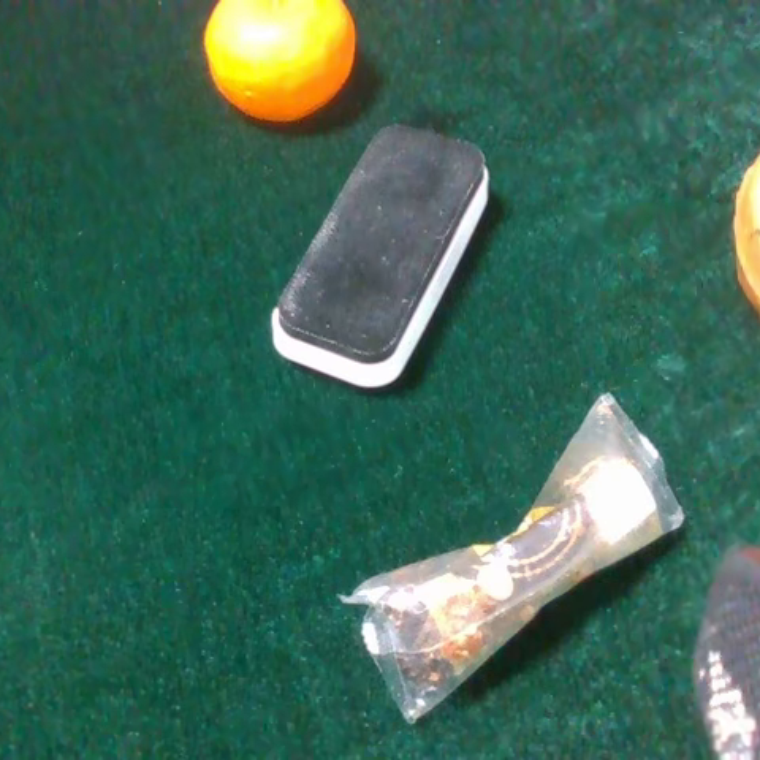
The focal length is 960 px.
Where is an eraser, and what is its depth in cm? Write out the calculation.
Location: (355, 307)
Edges: (324, 224), (446, 285)
Apparent size = sqrt((446 - 324)^2 + (285 - 224)^2) = 136 px
Actual size: about 6.0 cm
Depth = focal length * actual size / apparent size = 960 * 6.0 / 136 = 42.4 cm
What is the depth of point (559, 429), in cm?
39.6
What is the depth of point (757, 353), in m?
0.406
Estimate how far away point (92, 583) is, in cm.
38.0
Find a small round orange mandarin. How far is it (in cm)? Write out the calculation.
Location: (279, 54)
Edges: (208, 60), (353, 60)
Apparent size = 353 - 208 = 145 px
Actual size: about 7.3 cm
Depth = focal length * actual size / apparent size = 960 * 7.3 / 145 = 48.3 cm
